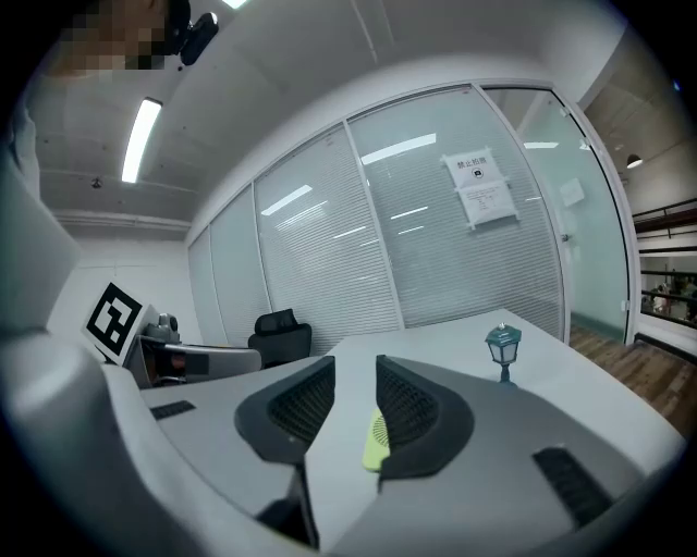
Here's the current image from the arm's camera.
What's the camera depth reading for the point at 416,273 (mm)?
951 mm.
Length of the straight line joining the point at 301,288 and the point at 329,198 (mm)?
About 726 mm apart.
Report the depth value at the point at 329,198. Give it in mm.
1148 mm, roughly.
